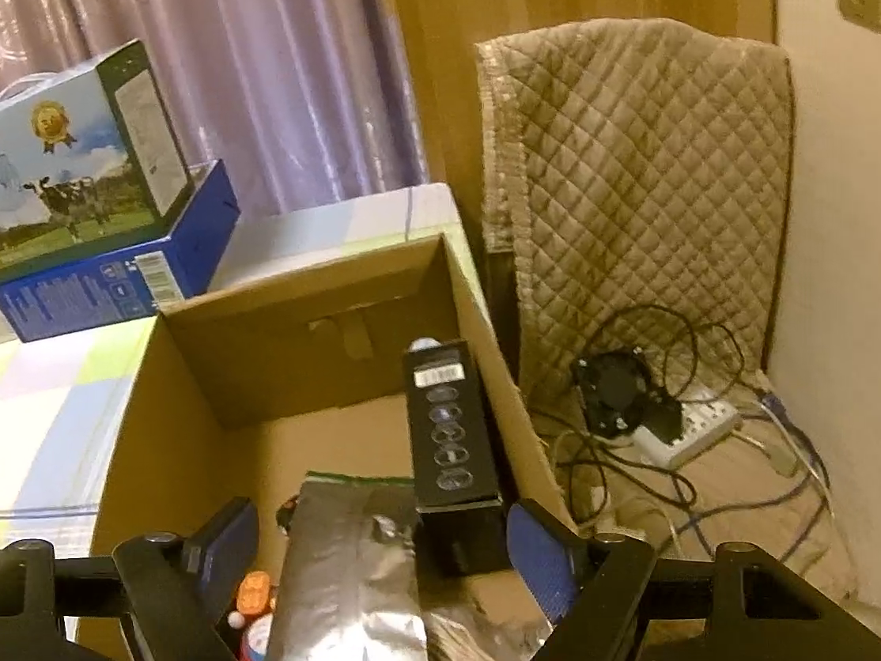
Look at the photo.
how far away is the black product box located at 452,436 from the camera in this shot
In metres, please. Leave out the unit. 0.326
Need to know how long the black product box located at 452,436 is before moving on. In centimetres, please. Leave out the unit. 14.5
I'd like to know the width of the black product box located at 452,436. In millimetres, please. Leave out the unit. 44
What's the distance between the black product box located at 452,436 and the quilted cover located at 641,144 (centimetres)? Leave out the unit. 51.9
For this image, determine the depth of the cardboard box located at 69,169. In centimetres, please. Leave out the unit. 52.9
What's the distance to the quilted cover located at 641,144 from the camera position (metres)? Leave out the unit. 0.635
